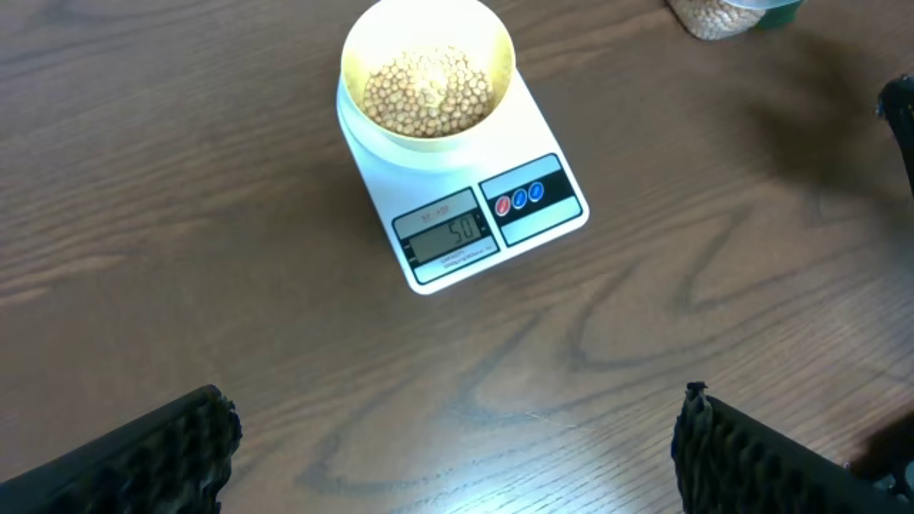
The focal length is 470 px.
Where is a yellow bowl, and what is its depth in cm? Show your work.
Position in the image: (402, 26)
Edge pixels: (342, 75), (511, 75)
Span in the image = 511 - 342 = 169 px
Physical span: about 11.7 cm
Distance from the camera = focal length * physical span / span in the image = 470 * 11.7 / 169 = 32.5 cm
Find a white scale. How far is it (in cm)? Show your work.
Position in the image: (480, 200)
Edge pixels: (370, 194), (543, 119)
Span in the image = sqrt((543 - 370)^2 + (194 - 119)^2) = 189 px
Physical span: about 15.0 cm
Distance from the camera = focal length * physical span / span in the image = 470 * 15.0 / 189 = 37.3 cm
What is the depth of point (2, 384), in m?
0.337
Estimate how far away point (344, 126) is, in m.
0.367
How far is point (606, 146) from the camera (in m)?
0.393
